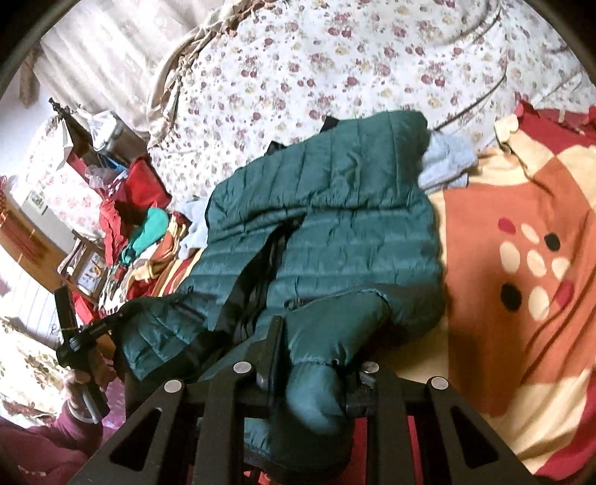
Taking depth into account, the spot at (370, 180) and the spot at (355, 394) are 26.1cm apart.
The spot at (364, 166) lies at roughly 28.2cm from the camera.
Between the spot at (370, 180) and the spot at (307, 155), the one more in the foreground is the spot at (370, 180).
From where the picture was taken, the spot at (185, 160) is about 72.8cm away.
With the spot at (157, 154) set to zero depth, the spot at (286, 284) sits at -50.1cm.
